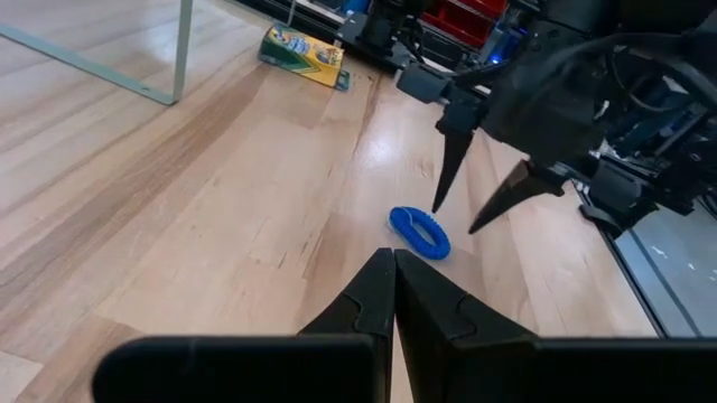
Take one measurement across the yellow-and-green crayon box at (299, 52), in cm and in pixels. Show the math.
True size: about 9.8 cm
Edge pixels: (263, 39), (341, 68)
Size in pixels = sqrt((341 - 263)^2 + (68 - 39)^2) = 83 px
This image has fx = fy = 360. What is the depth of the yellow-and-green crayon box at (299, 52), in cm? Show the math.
Depth = focal length * true size / size in pixels = 360 * 9.8 / 83 = 42.5 cm
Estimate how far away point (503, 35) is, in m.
3.465
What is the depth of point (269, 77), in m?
0.416
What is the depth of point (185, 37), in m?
0.283
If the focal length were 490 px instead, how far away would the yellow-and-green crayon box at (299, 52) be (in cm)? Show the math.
Depth = focal length * true size / size in pixels = 490 * 9.8 / 83 = 57.9 cm
